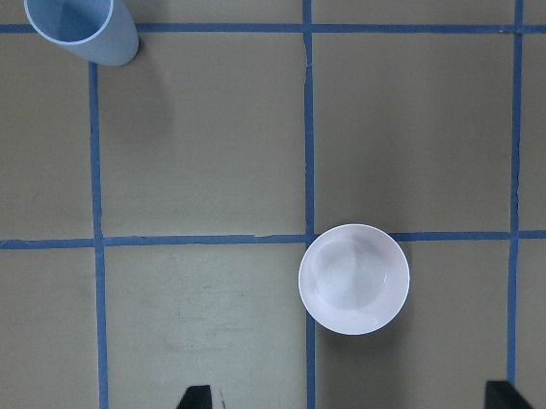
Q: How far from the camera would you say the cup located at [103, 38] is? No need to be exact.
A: Around 41 centimetres
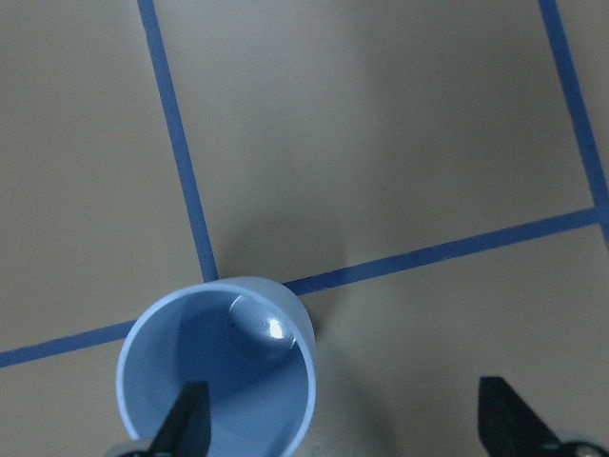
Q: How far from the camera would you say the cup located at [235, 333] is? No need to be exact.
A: Around 26 centimetres
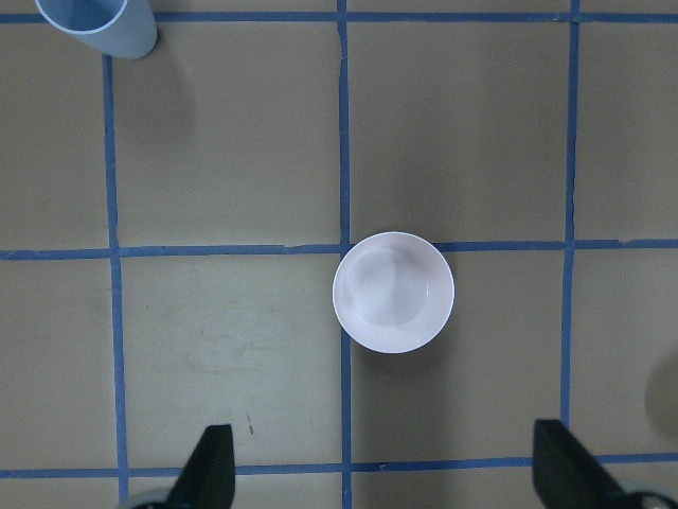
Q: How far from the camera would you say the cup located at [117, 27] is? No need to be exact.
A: Around 41 centimetres
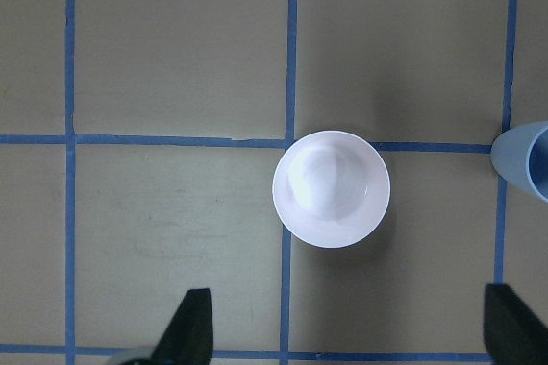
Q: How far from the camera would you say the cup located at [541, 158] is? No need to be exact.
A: Around 48 centimetres
